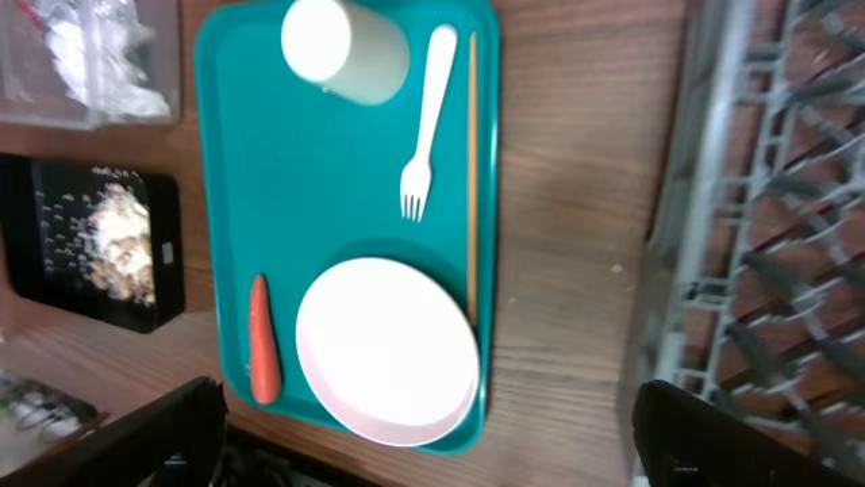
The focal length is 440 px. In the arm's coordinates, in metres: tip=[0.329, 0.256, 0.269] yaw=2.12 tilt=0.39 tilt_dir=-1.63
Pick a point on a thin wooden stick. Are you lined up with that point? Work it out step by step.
Thin wooden stick: pixel (473, 42)
Where the gripper would land: (541, 217)
Offset right in the picture: about -0.058 m
Offset up in the picture: about 0.134 m
Picture right, in the arm's axes = (cos(yaw), sin(yaw)) = (cos(2.12), sin(2.12)) = (-0.522, 0.853)
Picture up, in the arm's axes = (-sin(yaw), cos(yaw)) = (-0.853, -0.522)
Move = offset right * picture right + offset up * picture up = -0.058 * (-0.522, 0.853) + 0.134 * (-0.853, -0.522) = (-0.084, -0.119) m
Target = tip + move = (0.329, 0.256) + (-0.084, -0.119) = (0.245, 0.137) m
Distance to move = sqrt((-0.084)^2 + (-0.119)^2) = 0.146 m
Lined up (within 0.02 m)? 0.146 >= 0.02, so no
